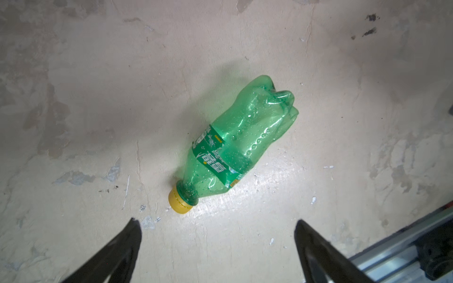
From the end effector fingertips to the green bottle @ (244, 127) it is 80 millimetres.
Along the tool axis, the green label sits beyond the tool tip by 60 millimetres.
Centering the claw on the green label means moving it 1 millimetre to the left and 8 millimetres up.
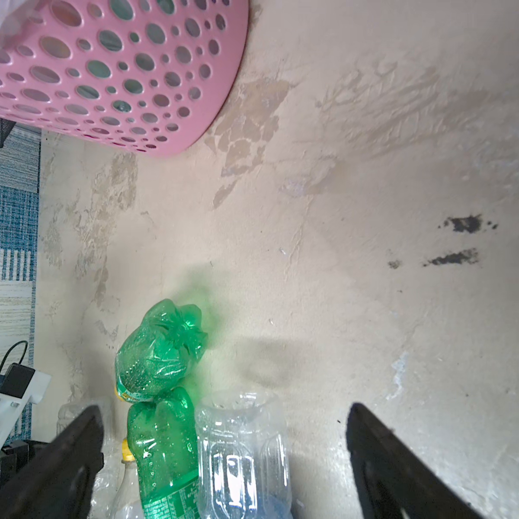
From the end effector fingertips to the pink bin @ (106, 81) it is 219 millimetres.
